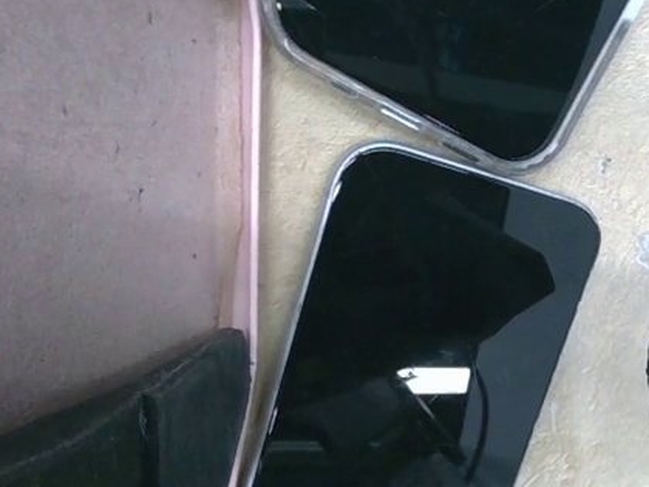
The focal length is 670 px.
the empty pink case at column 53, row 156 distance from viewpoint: 108mm
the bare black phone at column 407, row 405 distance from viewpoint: 167mm
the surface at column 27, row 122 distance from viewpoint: 104mm
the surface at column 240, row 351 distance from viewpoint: 145mm
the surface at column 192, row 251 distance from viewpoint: 141mm
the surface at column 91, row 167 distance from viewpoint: 115mm
